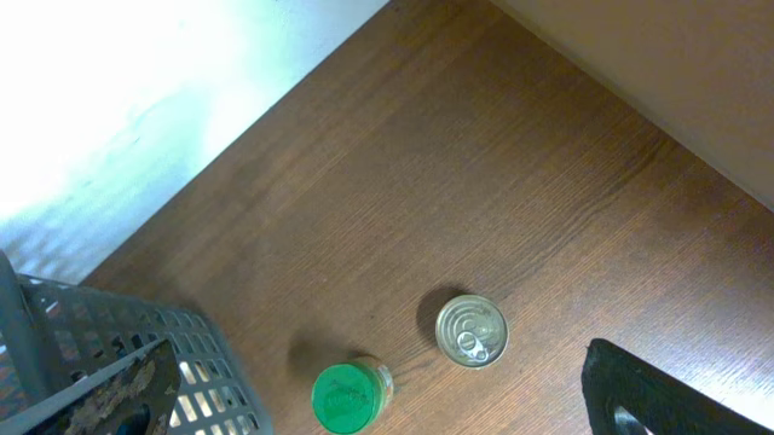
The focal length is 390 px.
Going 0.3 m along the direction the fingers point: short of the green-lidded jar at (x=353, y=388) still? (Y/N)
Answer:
N
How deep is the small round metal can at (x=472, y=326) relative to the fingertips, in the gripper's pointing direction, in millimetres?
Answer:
260 mm
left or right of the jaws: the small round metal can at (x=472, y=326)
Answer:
Right
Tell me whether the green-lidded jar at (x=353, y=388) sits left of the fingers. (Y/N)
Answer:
Y
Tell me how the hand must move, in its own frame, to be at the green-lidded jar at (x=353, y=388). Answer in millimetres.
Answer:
Left by 30 mm / down by 238 mm / forward by 204 mm
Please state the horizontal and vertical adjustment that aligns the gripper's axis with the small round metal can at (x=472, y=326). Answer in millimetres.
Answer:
Right by 93 mm / down by 209 mm
